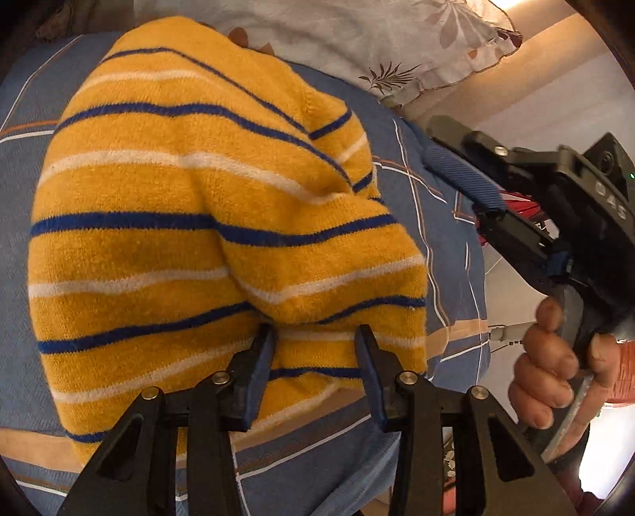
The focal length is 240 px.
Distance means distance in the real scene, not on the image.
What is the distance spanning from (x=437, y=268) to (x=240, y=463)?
27.3 cm

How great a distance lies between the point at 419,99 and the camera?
0.324 meters

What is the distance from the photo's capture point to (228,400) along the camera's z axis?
2.66 inches

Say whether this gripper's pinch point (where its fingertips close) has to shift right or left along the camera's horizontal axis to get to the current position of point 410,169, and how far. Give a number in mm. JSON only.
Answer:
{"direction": "right", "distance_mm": 124}

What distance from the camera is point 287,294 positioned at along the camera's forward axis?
89 mm

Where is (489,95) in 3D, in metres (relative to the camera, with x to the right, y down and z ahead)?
(0.313, -0.309, 0.275)

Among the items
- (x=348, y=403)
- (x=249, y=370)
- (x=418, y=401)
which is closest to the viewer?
(x=418, y=401)

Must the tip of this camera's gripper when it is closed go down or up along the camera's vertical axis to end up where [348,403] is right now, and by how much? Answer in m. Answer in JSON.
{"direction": "down", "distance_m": 0.073}

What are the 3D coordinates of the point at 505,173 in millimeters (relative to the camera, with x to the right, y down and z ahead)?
(71, -35, 66)

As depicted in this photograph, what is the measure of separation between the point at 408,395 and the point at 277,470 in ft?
0.431

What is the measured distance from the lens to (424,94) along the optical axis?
12.16 inches

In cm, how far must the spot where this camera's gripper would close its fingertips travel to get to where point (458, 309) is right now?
25.8

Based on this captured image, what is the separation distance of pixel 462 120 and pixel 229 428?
1.853 ft

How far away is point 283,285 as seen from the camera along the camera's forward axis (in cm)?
8.8

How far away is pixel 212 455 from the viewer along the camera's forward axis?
0.142 ft

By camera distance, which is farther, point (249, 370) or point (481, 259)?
point (481, 259)

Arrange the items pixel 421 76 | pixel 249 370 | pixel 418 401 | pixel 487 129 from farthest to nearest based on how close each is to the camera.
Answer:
pixel 487 129 → pixel 421 76 → pixel 249 370 → pixel 418 401

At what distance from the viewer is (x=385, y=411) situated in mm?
63

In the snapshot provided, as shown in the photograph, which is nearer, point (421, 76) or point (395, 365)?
point (395, 365)

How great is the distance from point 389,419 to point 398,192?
0.776ft

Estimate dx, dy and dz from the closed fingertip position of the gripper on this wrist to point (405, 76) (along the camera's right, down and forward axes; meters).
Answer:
(0.130, -0.313, 0.129)

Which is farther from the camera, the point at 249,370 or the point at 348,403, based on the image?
the point at 348,403

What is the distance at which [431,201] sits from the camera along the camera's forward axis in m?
0.295

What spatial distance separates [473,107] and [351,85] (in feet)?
0.835

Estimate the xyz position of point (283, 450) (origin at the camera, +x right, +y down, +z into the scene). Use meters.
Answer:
(-0.023, 0.127, 0.132)

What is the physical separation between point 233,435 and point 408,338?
0.114 metres

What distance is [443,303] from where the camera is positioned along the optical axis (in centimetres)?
26.1
